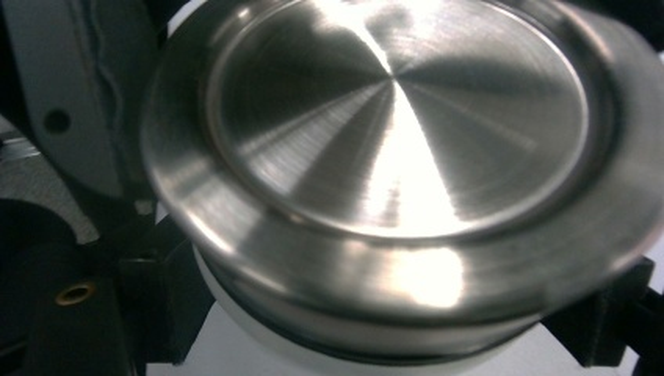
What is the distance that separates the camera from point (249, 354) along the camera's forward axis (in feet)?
0.51

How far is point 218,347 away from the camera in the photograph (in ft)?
0.52

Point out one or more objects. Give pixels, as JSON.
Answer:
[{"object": "lid", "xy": [400, 118]}]

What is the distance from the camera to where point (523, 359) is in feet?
0.51

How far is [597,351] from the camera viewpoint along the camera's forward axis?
0.245 ft
